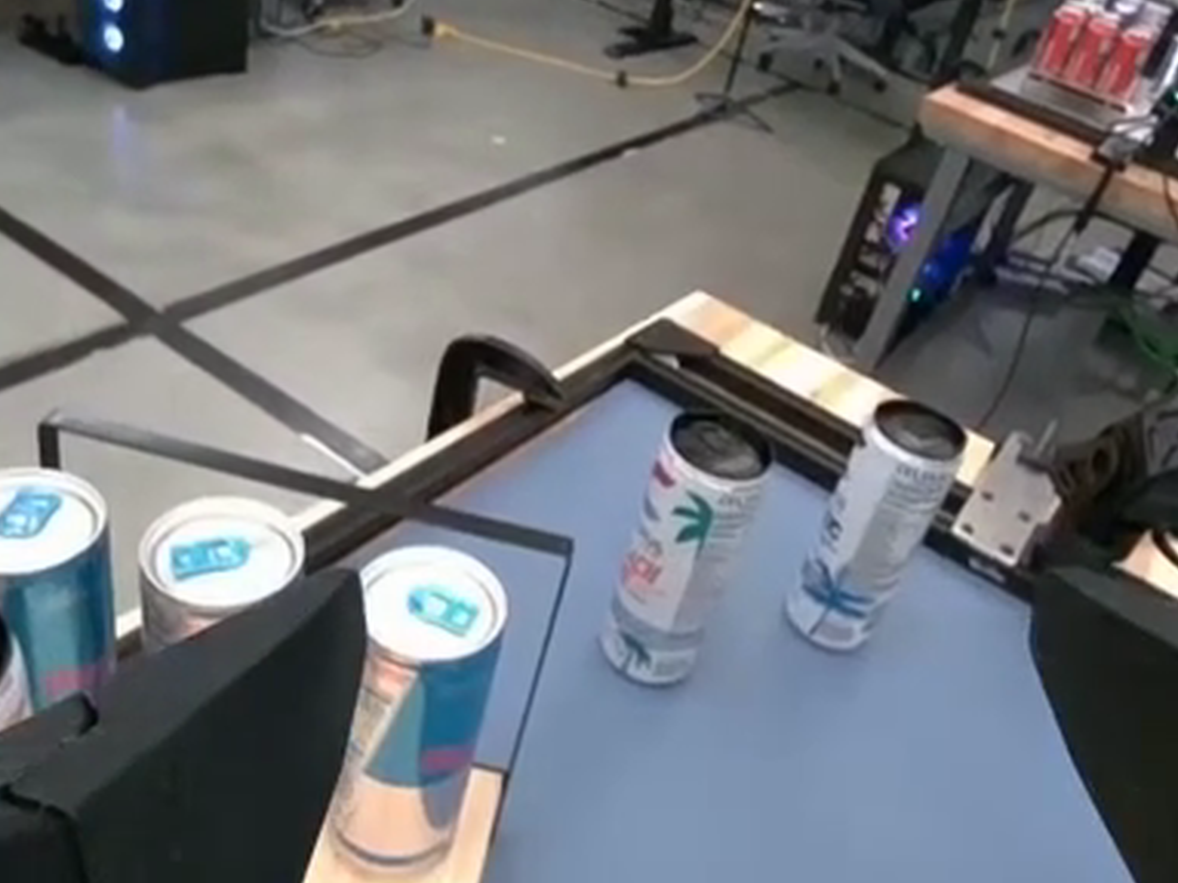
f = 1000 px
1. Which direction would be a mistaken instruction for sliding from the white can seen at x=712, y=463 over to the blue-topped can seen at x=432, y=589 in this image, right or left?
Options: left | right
right
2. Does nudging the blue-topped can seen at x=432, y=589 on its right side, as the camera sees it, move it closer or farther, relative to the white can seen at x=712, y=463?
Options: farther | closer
farther
